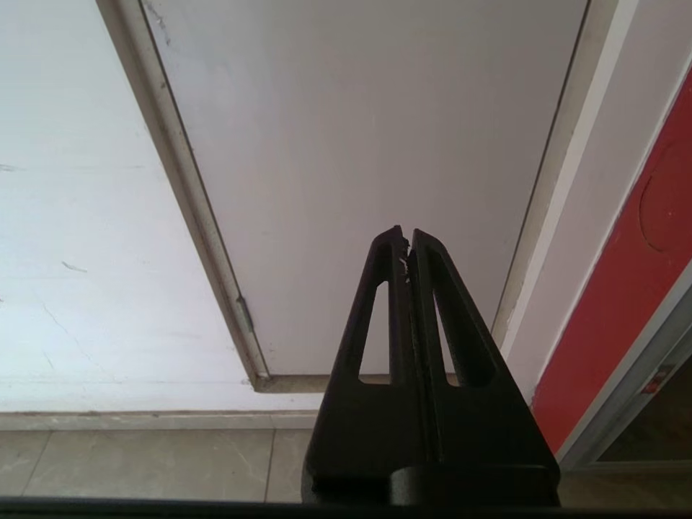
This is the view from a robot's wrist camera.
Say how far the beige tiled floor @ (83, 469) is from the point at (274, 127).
roughly 88.3 cm

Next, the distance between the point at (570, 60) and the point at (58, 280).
roughly 78.7 cm

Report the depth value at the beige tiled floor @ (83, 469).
roughly 100.9 cm

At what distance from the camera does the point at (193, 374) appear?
roughly 94.2 cm

